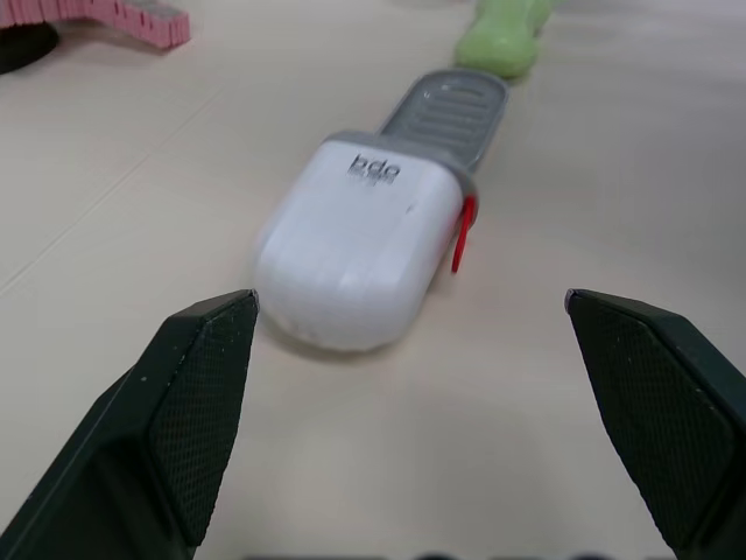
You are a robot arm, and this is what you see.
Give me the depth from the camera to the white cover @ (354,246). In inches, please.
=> It's 6.2 in away.
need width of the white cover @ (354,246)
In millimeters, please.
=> Just about 62 mm.
